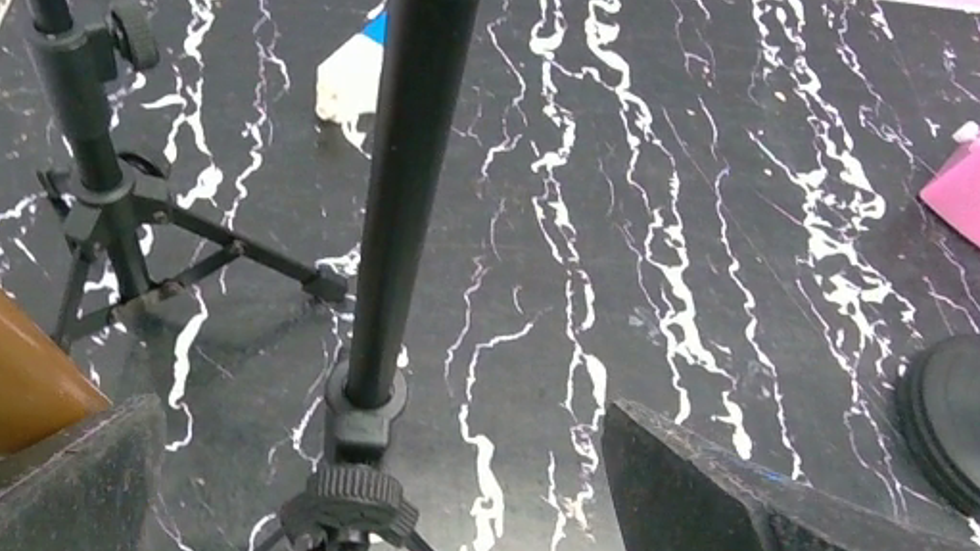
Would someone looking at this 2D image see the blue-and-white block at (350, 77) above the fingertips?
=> Yes.
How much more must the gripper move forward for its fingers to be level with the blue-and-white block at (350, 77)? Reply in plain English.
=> In the pointing direction, the distance still to close between the jaws and the blue-and-white block at (350, 77) is 287 mm.
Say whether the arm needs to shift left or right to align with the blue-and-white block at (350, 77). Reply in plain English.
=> With the gripper as reference, the blue-and-white block at (350, 77) sits to the left.
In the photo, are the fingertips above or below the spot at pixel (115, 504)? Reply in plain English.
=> The fingertips appear above the spot at pixel (115, 504) in the photo.
